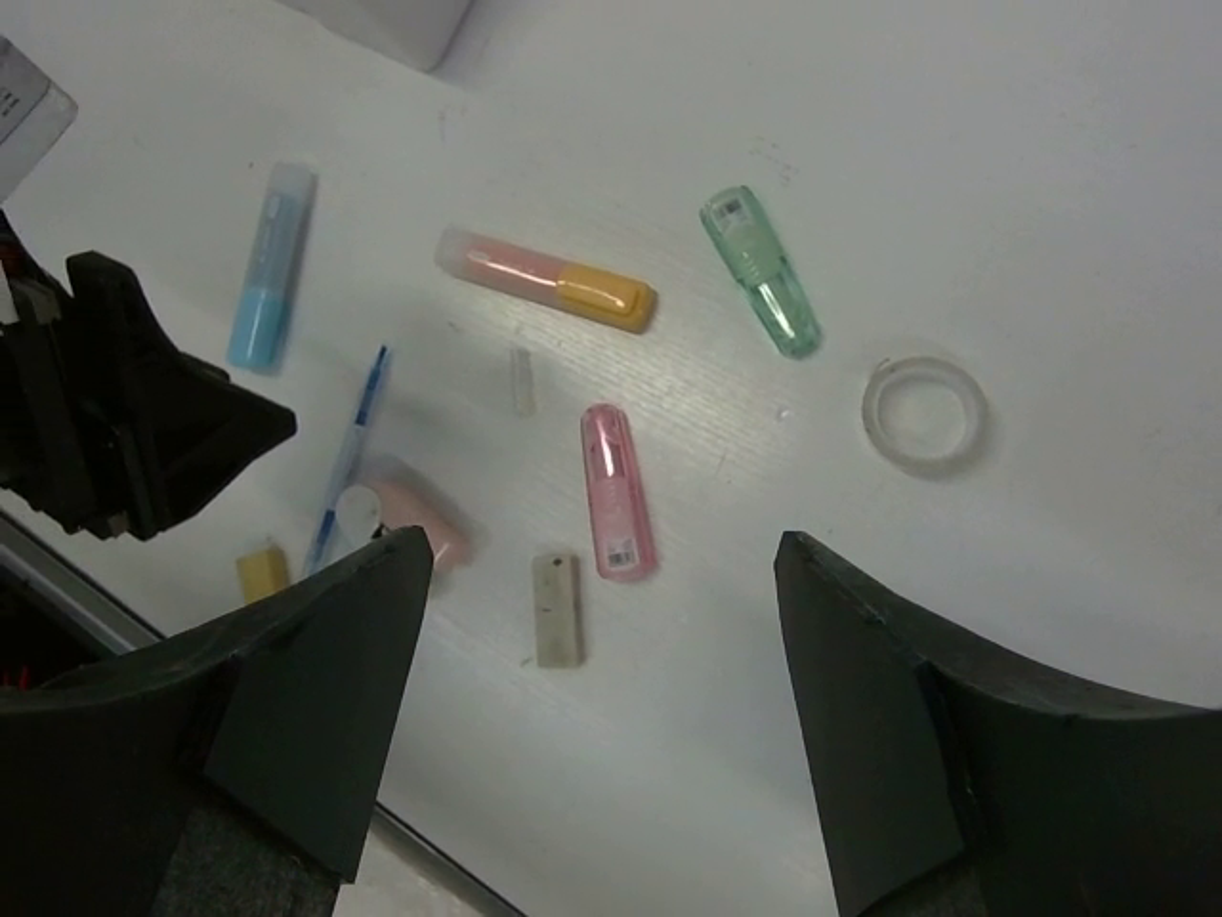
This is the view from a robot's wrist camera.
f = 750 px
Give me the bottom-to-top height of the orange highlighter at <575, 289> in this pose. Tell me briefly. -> The orange highlighter at <575, 289> rises 16 mm from the table.
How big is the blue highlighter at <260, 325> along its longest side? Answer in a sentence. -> From one end to the other, the blue highlighter at <260, 325> is roughly 119 mm.
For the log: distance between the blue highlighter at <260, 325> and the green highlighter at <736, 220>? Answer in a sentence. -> The vector from the blue highlighter at <260, 325> to the green highlighter at <736, 220> has a length of 264 mm.
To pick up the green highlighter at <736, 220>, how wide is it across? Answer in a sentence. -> The breadth of the green highlighter at <736, 220> is about 23 mm.
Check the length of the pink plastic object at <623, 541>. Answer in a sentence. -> Measured along its longest side, the pink plastic object at <623, 541> is about 85 mm.
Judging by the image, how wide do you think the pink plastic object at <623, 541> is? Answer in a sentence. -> Measured across, the pink plastic object at <623, 541> comes to 26 mm.
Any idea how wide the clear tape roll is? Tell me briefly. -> For the clear tape roll, the width is 53 mm.
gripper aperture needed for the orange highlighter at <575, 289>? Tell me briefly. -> The orange highlighter at <575, 289> measures 23 mm across.
